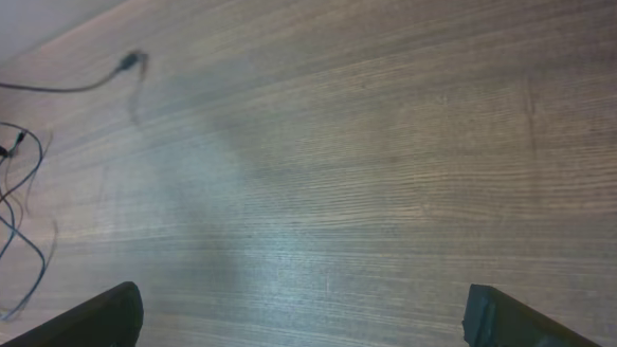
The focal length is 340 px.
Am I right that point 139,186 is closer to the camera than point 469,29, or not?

no

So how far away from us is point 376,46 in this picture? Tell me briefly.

31.2 cm, roughly.

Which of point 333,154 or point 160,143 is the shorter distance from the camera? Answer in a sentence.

Point 333,154 is closest.

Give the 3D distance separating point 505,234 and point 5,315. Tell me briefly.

About 62.7 cm, straight-line.

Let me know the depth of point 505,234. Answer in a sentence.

The camera is 22.8 cm from point 505,234.

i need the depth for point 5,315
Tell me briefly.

47.4 cm.

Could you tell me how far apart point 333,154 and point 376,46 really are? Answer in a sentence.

That's roughly 10.7 cm.

